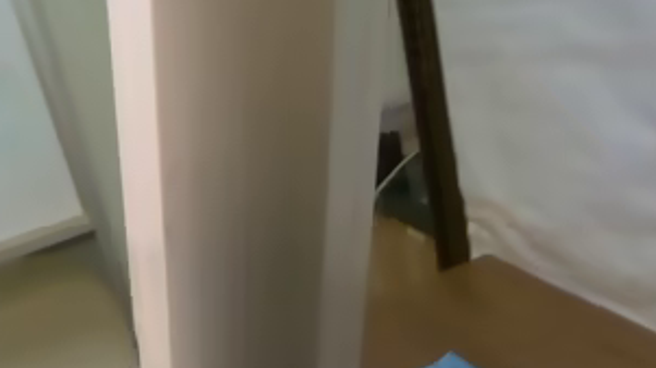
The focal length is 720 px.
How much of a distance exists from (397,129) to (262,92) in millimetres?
1579

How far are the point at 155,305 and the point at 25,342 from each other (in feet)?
5.261

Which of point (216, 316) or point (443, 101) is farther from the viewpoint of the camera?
point (443, 101)

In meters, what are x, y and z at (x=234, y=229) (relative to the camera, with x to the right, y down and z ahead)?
(-0.008, 0.004, 0.062)

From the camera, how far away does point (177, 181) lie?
2.37 inches

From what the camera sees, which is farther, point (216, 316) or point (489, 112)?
point (489, 112)

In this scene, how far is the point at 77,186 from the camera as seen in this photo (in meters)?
1.461

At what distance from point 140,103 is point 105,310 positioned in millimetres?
1612

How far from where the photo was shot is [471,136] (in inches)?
40.18

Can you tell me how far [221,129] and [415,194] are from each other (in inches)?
51.48

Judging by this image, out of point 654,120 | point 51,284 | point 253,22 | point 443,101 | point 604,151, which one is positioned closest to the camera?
point 253,22

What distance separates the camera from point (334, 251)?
6.7 centimetres

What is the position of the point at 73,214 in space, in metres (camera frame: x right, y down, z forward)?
(-0.542, 0.065, 1.467)

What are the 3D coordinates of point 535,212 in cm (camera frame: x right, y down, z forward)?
(25.7, 3.7, 93.4)

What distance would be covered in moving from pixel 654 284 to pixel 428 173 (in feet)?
1.426

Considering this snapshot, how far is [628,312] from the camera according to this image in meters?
0.831

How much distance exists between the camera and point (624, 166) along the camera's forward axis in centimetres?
77.4

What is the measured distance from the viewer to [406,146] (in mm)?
1556

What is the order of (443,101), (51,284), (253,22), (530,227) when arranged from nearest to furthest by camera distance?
(253,22), (530,227), (443,101), (51,284)

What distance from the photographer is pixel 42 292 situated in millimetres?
1498

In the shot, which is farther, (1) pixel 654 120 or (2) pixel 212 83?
(1) pixel 654 120

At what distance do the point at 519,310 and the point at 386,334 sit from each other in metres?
0.164

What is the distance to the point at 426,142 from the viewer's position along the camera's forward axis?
3.738 feet
